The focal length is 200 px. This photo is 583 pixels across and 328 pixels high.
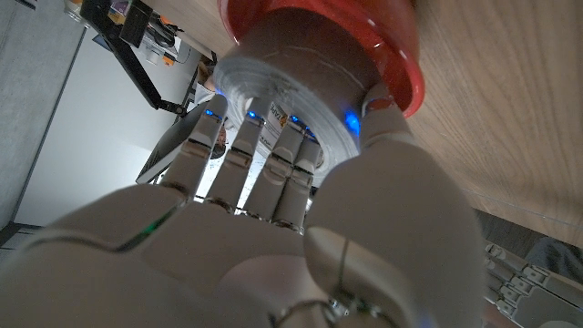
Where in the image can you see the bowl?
(400, 64)

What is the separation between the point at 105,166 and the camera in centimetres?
179.4

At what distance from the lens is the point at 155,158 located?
554 millimetres

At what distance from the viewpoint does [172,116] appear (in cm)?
196.1

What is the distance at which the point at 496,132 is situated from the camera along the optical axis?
217mm

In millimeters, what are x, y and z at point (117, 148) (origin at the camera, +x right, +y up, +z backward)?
(-1516, 164, -1807)

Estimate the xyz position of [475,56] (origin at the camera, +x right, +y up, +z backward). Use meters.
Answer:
(0.134, 0.074, -0.144)

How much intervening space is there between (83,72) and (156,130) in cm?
60.5

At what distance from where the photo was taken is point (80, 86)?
1.59 meters

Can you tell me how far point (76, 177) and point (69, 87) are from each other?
2.222ft

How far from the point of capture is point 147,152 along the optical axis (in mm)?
1922

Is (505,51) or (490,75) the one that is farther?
(490,75)

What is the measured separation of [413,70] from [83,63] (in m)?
2.30

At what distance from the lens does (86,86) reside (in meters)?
1.60

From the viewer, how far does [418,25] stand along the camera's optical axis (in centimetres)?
14.3

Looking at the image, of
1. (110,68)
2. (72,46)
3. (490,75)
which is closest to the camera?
(490,75)

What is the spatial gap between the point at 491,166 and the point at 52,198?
8.682 feet
